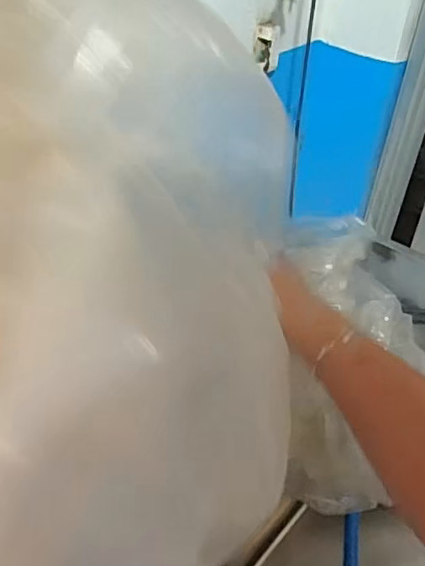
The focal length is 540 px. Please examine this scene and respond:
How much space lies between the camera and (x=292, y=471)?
0.644 meters

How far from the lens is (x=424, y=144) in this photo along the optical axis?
915 mm

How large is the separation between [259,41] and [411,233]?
1.525 feet

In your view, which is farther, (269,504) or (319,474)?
(319,474)

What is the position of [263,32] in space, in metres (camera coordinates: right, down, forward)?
(0.068, -0.333, 0.718)

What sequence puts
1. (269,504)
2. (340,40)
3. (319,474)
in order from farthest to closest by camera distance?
(340,40), (319,474), (269,504)

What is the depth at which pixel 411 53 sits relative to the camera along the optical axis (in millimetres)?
777

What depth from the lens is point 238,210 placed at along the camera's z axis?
0.875 feet

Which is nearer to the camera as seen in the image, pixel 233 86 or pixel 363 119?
pixel 233 86

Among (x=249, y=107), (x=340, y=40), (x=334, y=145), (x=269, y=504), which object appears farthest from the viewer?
(x=334, y=145)

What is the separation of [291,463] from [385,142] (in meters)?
0.519

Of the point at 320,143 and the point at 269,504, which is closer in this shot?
the point at 269,504

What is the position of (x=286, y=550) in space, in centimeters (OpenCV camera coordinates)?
(13.8, 49.6, 101.3)

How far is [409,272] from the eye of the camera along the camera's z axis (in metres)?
0.878

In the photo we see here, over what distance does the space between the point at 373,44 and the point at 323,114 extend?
0.140 m

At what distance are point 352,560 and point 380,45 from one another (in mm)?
728

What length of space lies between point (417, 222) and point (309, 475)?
0.539 m

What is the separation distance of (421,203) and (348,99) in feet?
0.781

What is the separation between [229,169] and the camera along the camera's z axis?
0.259m

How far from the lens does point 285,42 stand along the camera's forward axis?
0.786 meters

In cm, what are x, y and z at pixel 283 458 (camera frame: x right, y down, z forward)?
(3.8, 9.3, 28.8)

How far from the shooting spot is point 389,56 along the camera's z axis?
0.770 metres

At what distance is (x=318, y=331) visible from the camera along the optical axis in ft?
1.471
